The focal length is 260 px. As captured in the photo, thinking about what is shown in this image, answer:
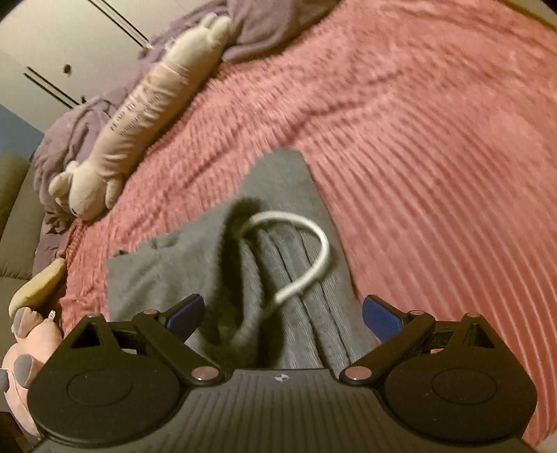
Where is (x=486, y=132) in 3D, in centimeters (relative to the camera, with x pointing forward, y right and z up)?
(19.3, 21.6, 11.0)

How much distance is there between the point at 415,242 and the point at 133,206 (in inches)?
20.93

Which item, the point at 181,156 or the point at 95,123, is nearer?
the point at 181,156

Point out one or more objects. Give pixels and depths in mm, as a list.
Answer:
- white drawstring (324, 252): 214 mm
- long pale plush toy (150, 108): 497 mm

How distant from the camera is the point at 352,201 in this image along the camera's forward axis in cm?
24.9

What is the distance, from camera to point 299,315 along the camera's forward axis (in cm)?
20.5

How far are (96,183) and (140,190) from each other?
192 mm

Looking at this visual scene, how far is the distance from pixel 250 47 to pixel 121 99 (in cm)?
45.6

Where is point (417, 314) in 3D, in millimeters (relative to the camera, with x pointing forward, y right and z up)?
(89, 53, -30)

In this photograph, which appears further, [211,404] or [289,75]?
[289,75]

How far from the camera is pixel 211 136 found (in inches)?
16.95

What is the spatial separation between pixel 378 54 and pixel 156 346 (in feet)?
1.428

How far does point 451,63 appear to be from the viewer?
0.778ft

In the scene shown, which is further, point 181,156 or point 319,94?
point 181,156

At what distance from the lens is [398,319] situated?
93mm

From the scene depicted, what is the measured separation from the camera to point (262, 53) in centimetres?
46.5

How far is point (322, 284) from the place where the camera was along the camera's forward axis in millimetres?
211

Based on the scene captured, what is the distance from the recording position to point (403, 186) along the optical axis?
226 mm
